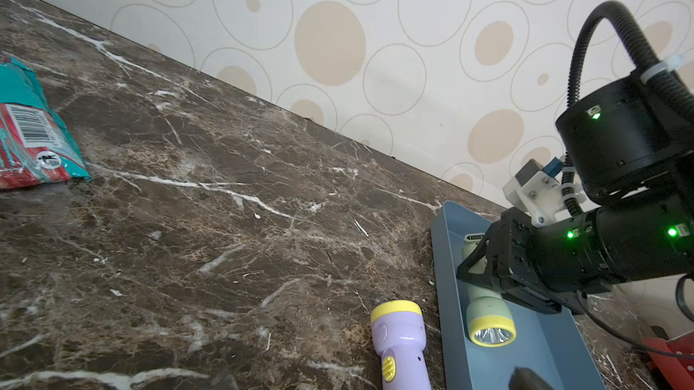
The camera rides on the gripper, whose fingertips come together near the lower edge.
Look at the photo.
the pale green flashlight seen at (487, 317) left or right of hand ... right
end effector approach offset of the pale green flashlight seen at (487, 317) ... 15.7 centimetres
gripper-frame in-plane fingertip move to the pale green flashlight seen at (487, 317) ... right by 11.6 centimetres, down by 12.3 centimetres
